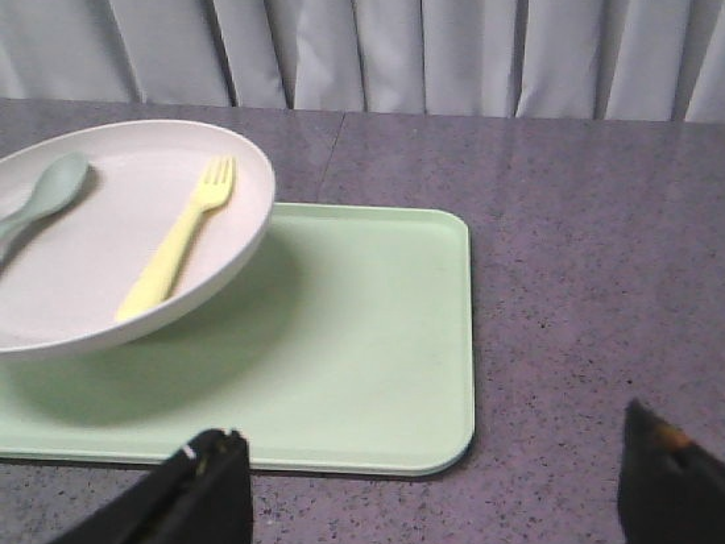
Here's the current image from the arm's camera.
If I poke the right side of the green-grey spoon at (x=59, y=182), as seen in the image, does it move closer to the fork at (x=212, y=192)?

no

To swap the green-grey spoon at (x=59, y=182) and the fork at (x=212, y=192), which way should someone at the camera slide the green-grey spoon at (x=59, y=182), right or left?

right

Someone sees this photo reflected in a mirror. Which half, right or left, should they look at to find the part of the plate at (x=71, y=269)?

right

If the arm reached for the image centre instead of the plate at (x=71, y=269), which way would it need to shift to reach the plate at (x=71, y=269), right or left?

left

